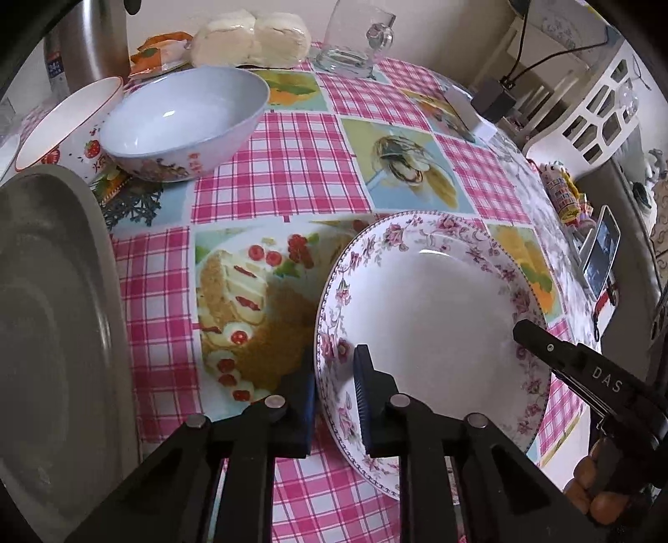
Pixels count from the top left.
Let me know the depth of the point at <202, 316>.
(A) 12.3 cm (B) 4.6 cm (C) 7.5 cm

A

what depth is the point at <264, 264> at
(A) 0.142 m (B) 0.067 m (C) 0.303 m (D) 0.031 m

A

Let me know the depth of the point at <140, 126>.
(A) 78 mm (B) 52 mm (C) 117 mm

C

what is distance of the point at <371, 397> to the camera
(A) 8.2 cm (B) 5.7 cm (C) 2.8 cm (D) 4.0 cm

A

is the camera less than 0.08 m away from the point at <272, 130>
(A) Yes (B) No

B

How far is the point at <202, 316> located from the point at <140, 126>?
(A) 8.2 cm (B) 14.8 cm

B

